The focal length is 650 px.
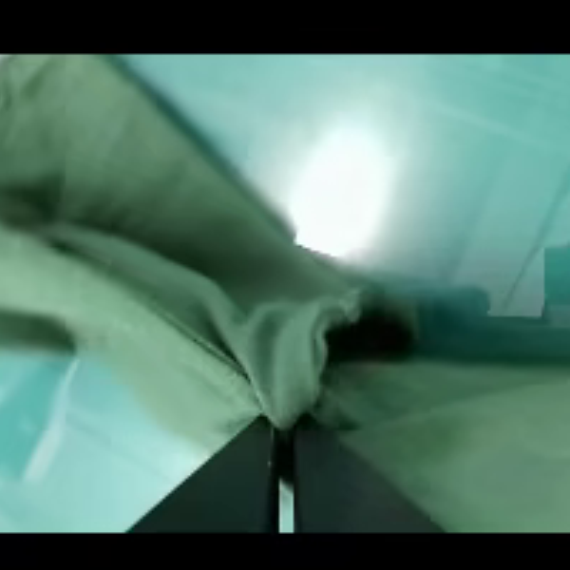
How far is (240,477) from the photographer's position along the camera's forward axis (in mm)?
121

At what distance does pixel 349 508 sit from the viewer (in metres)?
0.11

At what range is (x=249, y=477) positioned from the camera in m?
0.12

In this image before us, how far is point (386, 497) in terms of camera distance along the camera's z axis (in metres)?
0.12

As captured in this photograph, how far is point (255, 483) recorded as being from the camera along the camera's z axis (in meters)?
0.12

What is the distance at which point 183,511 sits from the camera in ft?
0.35

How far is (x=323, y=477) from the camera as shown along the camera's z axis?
12.7cm
